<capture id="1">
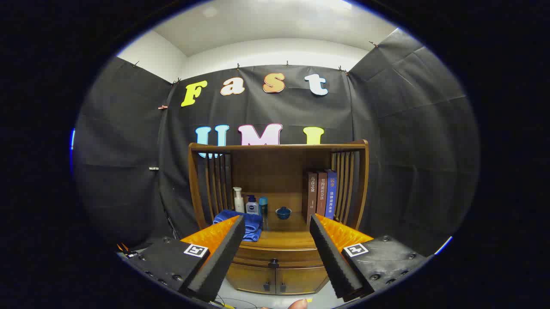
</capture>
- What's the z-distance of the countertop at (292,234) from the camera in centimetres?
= 48.3
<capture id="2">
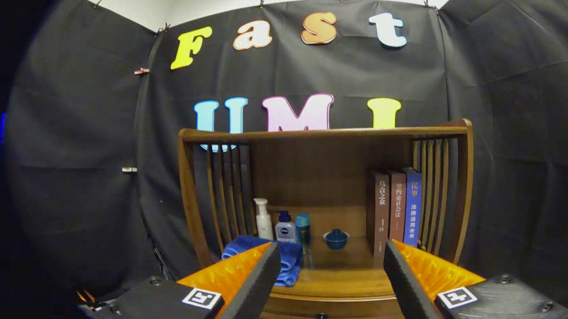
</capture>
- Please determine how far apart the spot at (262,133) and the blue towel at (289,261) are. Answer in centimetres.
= 33.2
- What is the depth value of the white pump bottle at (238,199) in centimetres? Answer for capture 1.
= 60.9
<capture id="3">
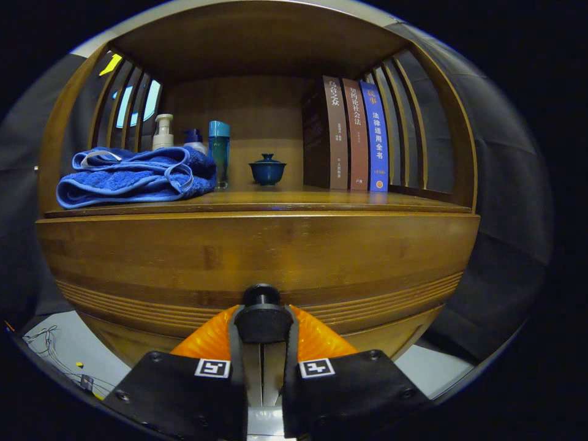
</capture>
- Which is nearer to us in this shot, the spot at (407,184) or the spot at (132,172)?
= spot at (132,172)
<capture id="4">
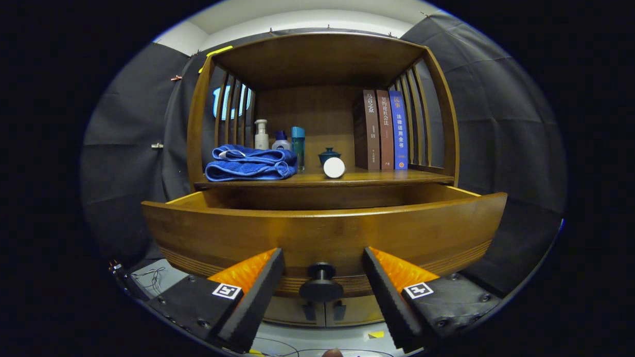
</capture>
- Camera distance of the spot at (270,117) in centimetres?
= 60.0
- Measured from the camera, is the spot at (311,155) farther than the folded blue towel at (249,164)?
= Yes
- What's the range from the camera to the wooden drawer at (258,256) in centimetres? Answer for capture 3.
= 13.7
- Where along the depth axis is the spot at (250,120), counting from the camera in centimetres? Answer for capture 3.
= 43.3
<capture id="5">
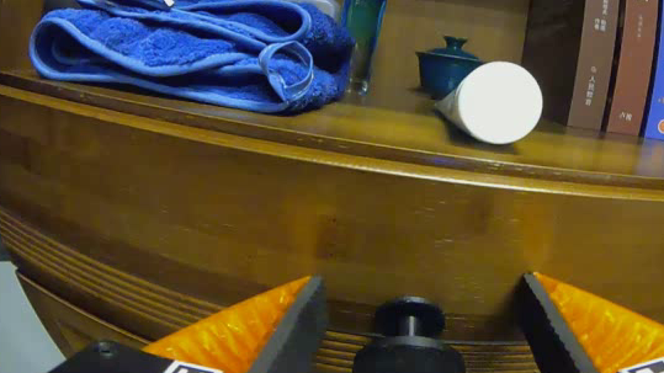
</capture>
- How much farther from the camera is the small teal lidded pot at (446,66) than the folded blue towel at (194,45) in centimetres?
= 16.7
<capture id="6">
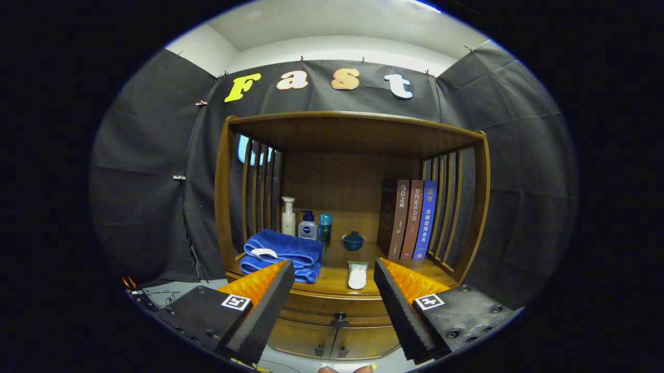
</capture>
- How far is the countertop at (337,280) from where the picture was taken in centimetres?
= 33.8
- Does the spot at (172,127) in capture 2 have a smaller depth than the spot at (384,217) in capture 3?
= No
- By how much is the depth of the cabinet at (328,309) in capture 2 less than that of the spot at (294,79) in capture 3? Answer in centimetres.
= 5.5
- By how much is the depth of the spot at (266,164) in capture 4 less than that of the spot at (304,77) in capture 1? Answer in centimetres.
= 81.0
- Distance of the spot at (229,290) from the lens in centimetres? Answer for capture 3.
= 13.8
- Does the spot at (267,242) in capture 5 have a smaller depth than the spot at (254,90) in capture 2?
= Yes
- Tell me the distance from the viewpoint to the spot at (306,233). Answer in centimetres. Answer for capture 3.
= 14.1
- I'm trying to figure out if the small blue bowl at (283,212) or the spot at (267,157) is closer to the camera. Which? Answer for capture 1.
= small blue bowl at (283,212)
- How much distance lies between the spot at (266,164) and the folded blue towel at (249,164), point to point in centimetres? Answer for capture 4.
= 3.2
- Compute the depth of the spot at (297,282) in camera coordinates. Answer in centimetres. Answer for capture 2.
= 45.4
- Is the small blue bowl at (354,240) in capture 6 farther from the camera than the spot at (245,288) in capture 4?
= Yes
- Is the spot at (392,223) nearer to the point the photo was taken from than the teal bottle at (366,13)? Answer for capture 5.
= Yes
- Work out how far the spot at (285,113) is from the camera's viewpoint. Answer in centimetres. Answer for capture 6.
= 26.3
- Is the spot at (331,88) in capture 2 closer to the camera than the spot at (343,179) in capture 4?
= No
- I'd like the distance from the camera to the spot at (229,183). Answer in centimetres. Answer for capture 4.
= 27.8
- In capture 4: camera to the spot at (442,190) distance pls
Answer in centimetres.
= 24.9
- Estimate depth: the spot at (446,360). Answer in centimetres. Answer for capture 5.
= 11.4
